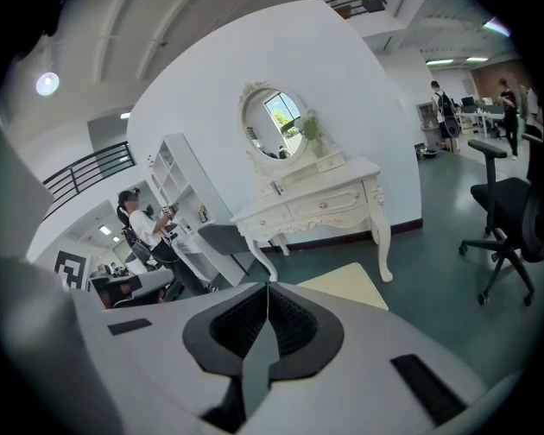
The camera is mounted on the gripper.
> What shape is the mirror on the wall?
Oval, nearly round.
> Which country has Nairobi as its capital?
Nairobi is the capital of Kenya.
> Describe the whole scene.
A gripper with dark jaws points into a large indoor space with a green floor and white walls. An ornate white dressing table with a mirror above it stands against a curved wall, with white shelves and a person wearing a cap to the left. On the right there is a black wheeled chair, and more people and desks are in the background.
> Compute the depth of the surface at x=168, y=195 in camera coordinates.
around 1.57 meters
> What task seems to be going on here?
It isn't clear, as the gripper isn't holding any object and seems to be just facing the room.
